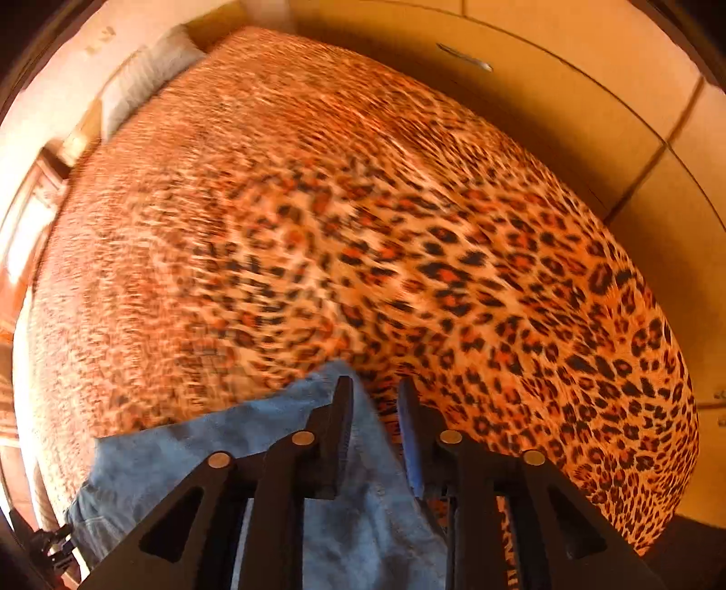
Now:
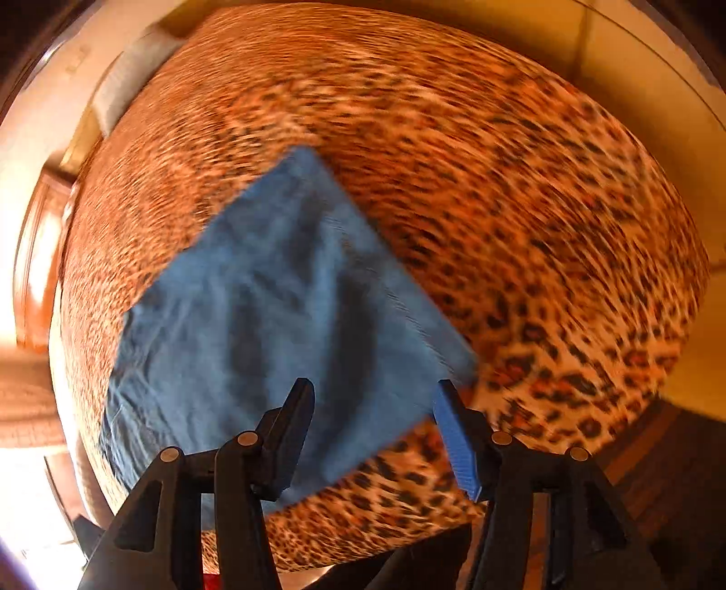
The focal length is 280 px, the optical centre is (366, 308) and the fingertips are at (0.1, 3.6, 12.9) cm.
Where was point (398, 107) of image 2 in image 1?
[472, 315]
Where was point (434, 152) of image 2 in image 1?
[507, 410]
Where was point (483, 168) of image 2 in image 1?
[548, 437]
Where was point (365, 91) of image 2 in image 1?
[430, 265]
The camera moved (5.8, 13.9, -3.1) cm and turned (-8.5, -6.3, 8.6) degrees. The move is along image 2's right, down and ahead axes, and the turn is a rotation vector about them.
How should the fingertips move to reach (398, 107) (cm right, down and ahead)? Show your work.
In image 1: (472, 315)
Lens distortion: too large to triangulate
Depth by eye ≈ 19.3 cm
Right of the camera ≈ 2.7 cm
Down from the camera ≈ -17.1 cm
Offset = (right, down, depth) − fingertips = (2.7, -17.1, 19.3) − (0.1, 3.6, 12.9) = (2.6, -20.7, 6.4) cm
Between the fingers? no
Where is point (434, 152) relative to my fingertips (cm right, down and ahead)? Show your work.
In image 1: (507, 410)
Lens distortion: too large to triangulate
Depth by eye ≈ 18.3 cm
Right of the camera ≈ 5.1 cm
Down from the camera ≈ -11.7 cm
Offset = (right, down, depth) − fingertips = (5.1, -11.7, 18.3) − (0.1, 3.6, 12.9) = (5.0, -15.3, 5.4) cm
Between the fingers? no
